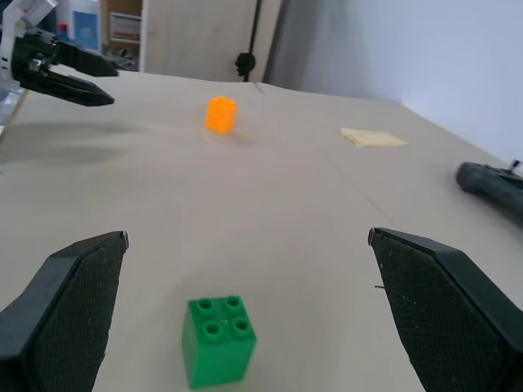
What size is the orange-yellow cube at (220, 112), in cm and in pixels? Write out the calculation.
Physical size ≈ 4.8 cm
Endpoints: (218, 132), (223, 97)
Size in pixels = √((223 − 218)² + (132 − 97)²) = 35 px
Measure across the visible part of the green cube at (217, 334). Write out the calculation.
Physical size ≈ 4.8 cm
Endpoints: (212, 299), (225, 382)
Size in pixels = √((225 − 212)² + (382 − 299)²) = 84 px
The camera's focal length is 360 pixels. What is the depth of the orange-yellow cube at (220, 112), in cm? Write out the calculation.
Distance = focal length × physical size ÷ size in pixels = 360 × 4.8 ÷ 35 = 49.4 cm
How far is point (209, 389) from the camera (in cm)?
19.3
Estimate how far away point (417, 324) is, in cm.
7.9
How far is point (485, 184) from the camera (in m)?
0.46
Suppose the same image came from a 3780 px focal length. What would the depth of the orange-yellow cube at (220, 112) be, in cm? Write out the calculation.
Distance = focal length × physical size ÷ size in pixels = 3780 × 4.8 ÷ 35 = 518.4 cm
